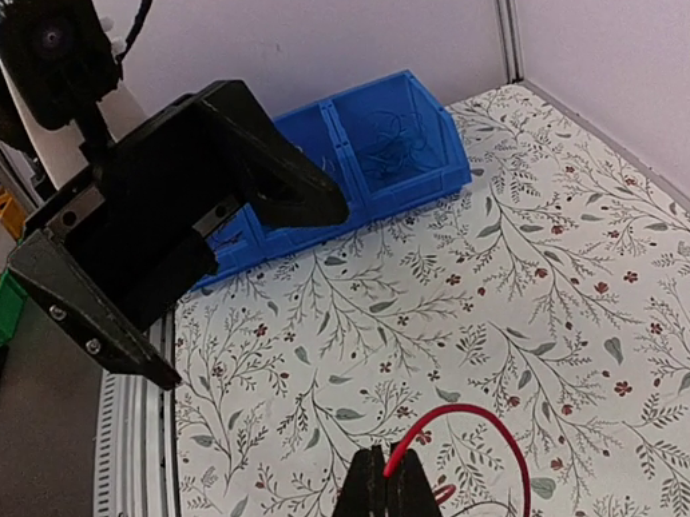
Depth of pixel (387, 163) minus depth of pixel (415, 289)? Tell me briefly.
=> It's 0.190 m farther away.
